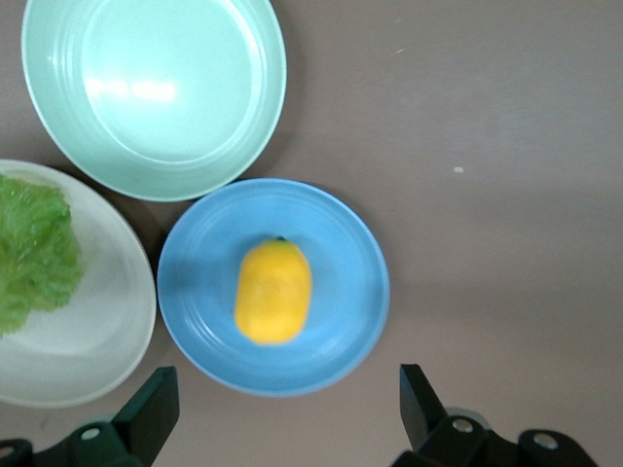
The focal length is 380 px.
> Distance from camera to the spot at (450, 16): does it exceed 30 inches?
No.
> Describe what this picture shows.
Three round dishes sit close together in front of a black gripper, with a yellow lemon-like item on the blue one, a leafy green on the white one, and nothing on the mint green one.
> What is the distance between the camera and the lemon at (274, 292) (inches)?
11.0 inches.
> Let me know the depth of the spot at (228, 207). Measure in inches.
12.3 inches.
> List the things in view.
Mint green dish, blue plate, white plate, yellow lemon-like item, green lettuce-like leaf, black gripper fingers
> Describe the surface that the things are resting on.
They rest on a plain, smooth, grayish-beige surface.
